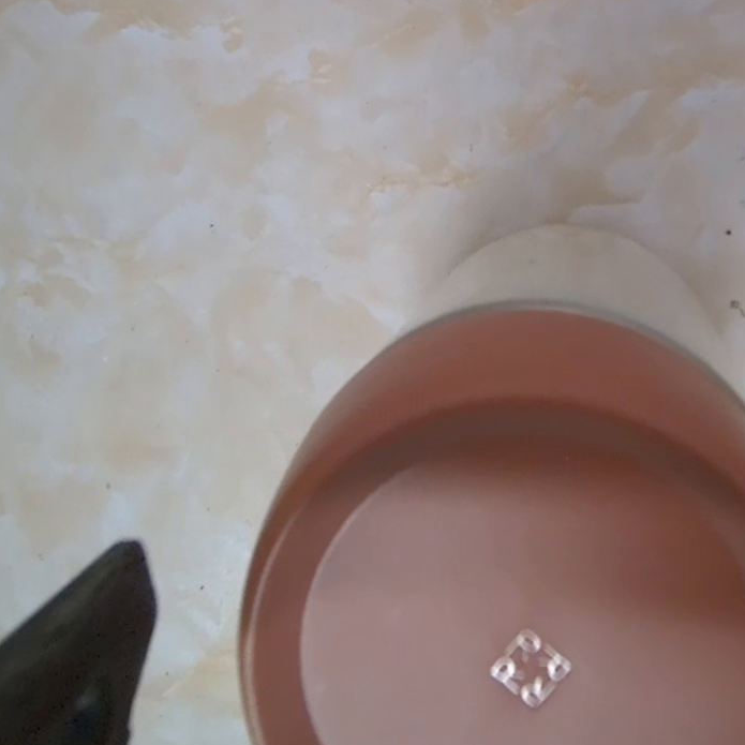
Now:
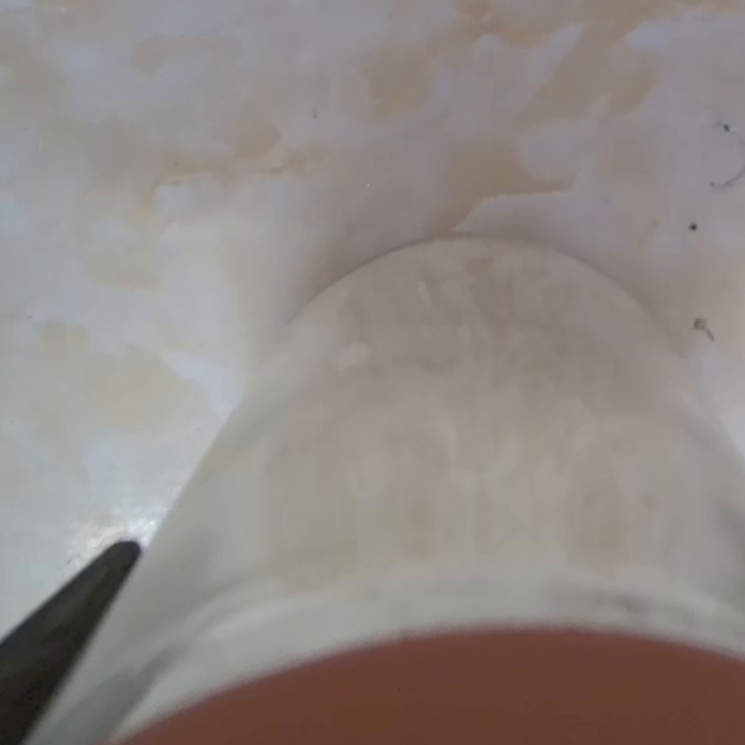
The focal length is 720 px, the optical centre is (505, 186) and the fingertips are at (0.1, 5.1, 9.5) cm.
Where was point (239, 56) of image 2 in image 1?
[426, 110]
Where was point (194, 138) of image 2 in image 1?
[395, 162]
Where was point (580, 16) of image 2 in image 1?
[646, 85]
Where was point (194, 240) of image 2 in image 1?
[390, 228]
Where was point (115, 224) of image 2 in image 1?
[343, 216]
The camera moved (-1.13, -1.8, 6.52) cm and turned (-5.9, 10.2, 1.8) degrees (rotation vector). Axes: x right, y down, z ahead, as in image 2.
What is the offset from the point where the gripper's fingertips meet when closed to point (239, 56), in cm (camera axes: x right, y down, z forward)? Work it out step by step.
Match in image 1: (426, 110)
Lens distortion: small
With the camera's turn undone = (426, 110) rotated by (5.9, -10.2, -1.8) degrees = (286, 34)
Shift in x = 286 − 239 = 47 px
Pixels from centre = 286 − 505 = -219 px
Depth = (focal length × move right − pixels from centre × move ahead) ÷ shift = (720 × (-1.13) − (-219) × 6.52) ÷ 47 = (-813.6 − (-1427.88)) ÷ 47 = 614.28 ÷ 47 = 13.1 cm
Right of the camera ≈ -4.8 cm
Down from the camera ≈ -2.2 cm
From the fingertips = (right, down, depth) − fingertips = (-4.8, -2.2, 13.1) − (0.1, 5.1, 9.5) = (-4.9, -7.3, 3.6) cm
Between the fingers? no
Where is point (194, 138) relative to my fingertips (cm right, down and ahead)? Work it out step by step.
Match in image 1: (395, 162)
Lens distortion: small
With the camera's turn undone = (395, 162) rotated by (5.9, -10.2, -1.8) degrees = (255, 90)
Shift in x = 255 − 194 = 61 px
Pixels from centre = 255 − 505 = -250 px
Depth = (focal length × move right − pixels from centre × move ahead) ÷ shift = (720 × (-1.13) − (-250) × 6.52) ÷ 61 = (-813.6 − (-1630)) ÷ 61 = 816.4 ÷ 61 = 13.4 cm
Right of the camera = (x − centre x) × depth ÷ focal length = (194 − 505) × 13.4 ÷ 720 = -5.8 cm
Down from the camera = (y − centre y) × depth ÷ focal length = (138 − 186) × 13.4 ÷ 720 = -0.9 cm
From the fingertips = (right, down, depth) − fingertips = (-5.8, -0.9, 13.4) − (0.1, 5.1, 9.5) = (-5.9, -6.0, 3.9) cm
Between the fingers? no
